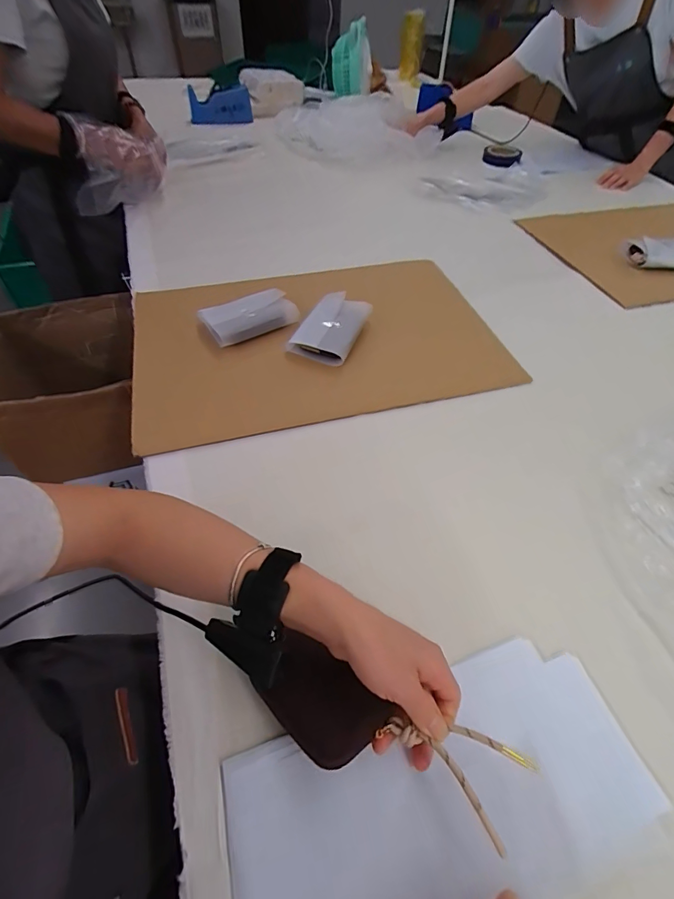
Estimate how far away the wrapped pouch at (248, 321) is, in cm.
67.2
